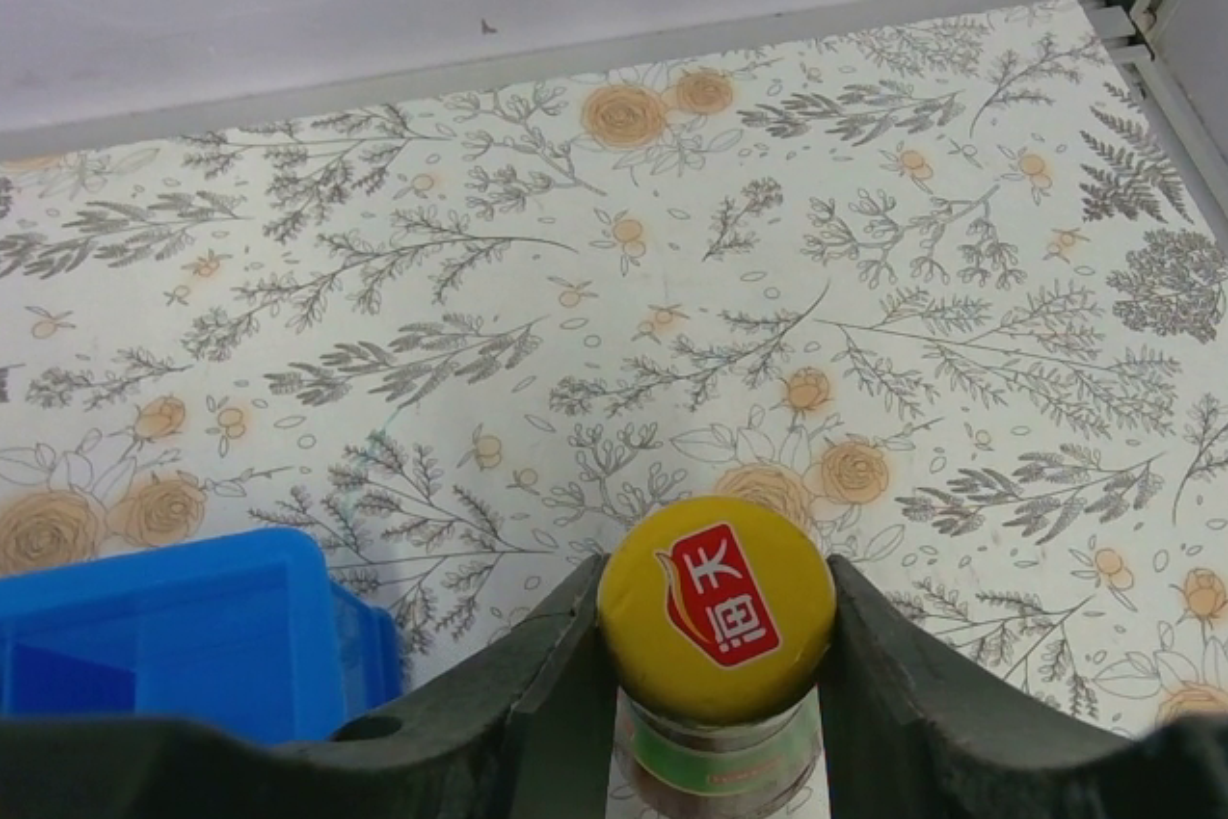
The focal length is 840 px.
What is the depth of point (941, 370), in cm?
35.0
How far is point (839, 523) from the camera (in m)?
0.322
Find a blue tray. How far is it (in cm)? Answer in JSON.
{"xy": [207, 631], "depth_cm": 25.7}
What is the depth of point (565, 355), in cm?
34.1
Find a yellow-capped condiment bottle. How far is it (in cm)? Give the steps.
Location: (718, 586)
Opposite edges: (614, 654), (812, 673)
Size in pixels = sqrt((812 - 614)^2 + (673 - 654)^2) = 199 px
True size: about 2.7 cm
Distance from the camera = focal length * true size / size in pixels = 840 * 2.7 / 199 = 11.4 cm
